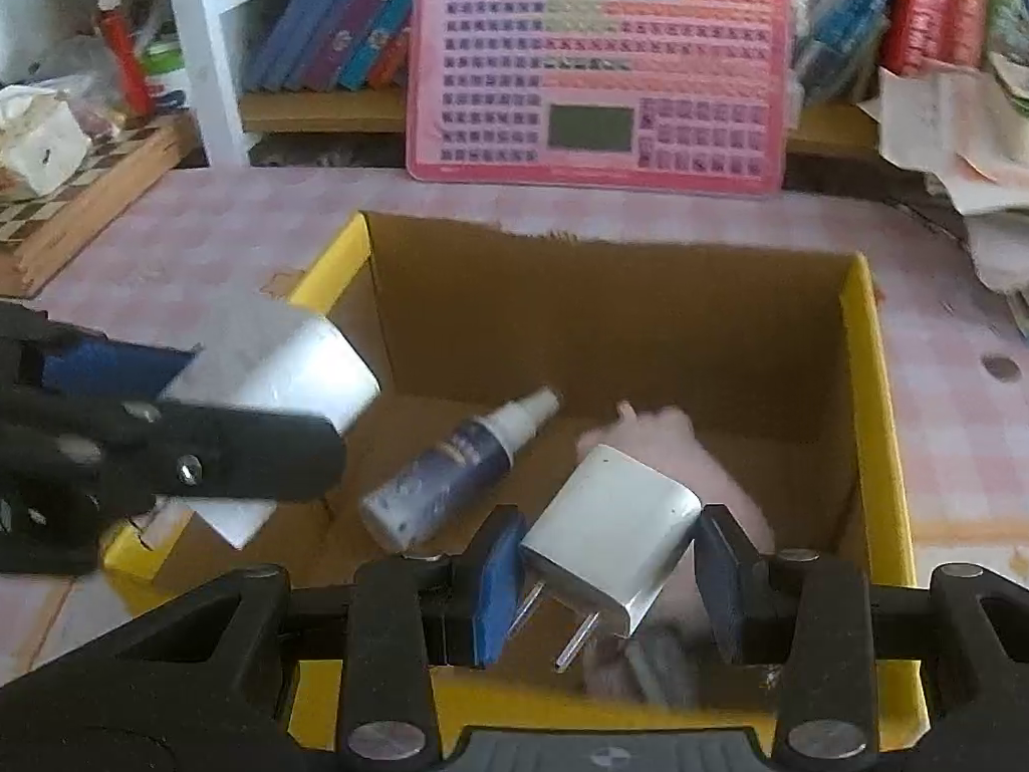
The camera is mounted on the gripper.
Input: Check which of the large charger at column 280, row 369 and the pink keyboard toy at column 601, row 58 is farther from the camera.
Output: The pink keyboard toy
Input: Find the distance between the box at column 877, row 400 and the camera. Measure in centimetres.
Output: 24.9 centimetres
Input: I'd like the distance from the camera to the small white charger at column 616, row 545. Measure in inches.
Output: 5.2 inches
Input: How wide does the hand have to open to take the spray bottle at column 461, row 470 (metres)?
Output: 0.033 metres
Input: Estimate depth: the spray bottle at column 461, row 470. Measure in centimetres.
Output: 33.7 centimetres
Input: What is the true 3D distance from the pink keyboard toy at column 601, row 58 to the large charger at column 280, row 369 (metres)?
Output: 0.501 metres
